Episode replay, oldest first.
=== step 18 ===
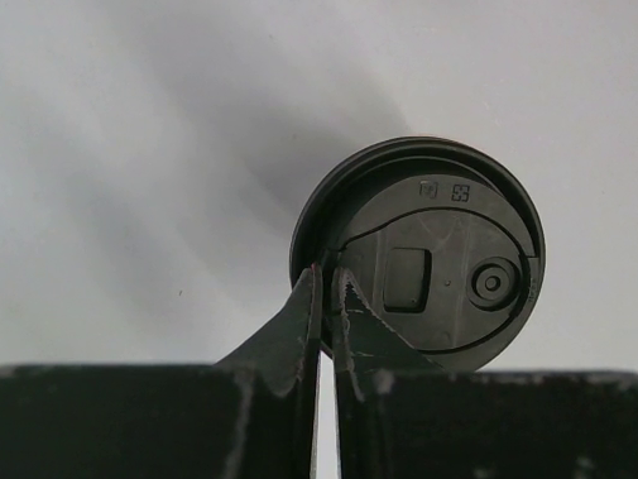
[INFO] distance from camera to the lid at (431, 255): 156 mm
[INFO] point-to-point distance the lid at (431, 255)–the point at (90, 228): 183 mm
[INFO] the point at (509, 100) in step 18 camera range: 257 mm
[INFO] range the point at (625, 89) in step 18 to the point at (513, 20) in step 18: 74 mm
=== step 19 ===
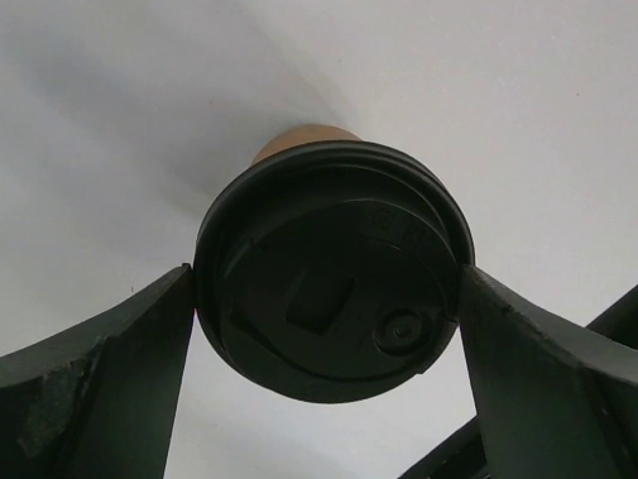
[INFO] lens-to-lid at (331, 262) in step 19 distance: 136 mm
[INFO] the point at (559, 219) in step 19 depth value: 263 mm
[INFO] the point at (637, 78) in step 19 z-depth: 234 mm
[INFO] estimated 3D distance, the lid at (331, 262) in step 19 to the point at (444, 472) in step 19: 270 mm
